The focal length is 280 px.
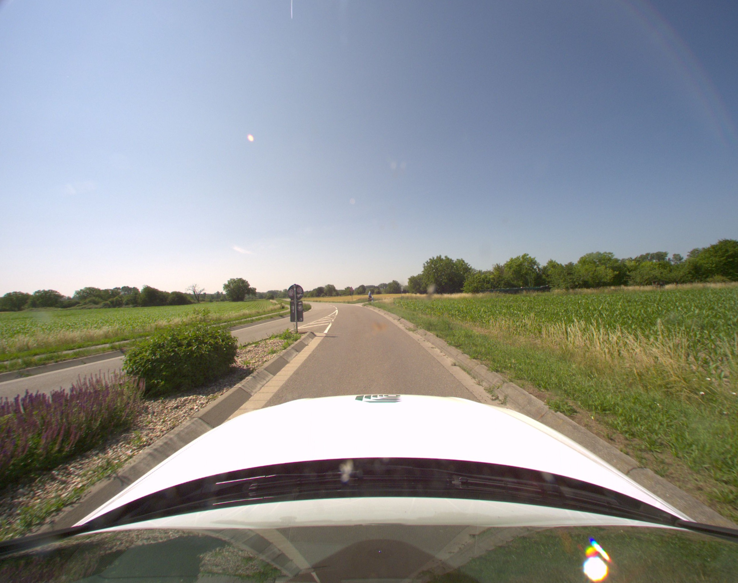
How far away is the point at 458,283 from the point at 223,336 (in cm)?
6745

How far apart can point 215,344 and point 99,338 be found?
11942mm

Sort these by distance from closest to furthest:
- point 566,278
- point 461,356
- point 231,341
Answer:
point 231,341
point 461,356
point 566,278

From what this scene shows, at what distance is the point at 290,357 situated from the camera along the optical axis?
255 inches

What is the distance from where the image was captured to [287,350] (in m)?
6.74

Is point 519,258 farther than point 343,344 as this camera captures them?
Yes

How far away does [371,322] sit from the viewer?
45.5 feet

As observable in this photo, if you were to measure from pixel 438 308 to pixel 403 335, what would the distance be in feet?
41.0

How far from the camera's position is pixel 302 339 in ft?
27.4

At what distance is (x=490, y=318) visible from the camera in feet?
46.1

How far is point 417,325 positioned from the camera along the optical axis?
11335 mm

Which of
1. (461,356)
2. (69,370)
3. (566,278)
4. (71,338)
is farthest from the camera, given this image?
(566,278)

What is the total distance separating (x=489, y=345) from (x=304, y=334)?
6.03 metres

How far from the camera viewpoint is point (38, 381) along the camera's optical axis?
574cm

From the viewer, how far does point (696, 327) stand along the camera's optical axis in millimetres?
8845

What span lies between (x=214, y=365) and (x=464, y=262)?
71.6 m

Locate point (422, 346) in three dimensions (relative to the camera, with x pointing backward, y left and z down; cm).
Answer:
(-761, -134, 152)

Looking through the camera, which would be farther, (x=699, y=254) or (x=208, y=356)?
(x=699, y=254)

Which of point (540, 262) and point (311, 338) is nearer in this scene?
point (311, 338)

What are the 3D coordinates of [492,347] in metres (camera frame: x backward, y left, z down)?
(-6.62, -2.83, 1.36)

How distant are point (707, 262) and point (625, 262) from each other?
13.5m

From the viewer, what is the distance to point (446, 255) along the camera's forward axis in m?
71.1

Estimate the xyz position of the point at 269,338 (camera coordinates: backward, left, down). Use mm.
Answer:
(-8987, 3402, 1573)
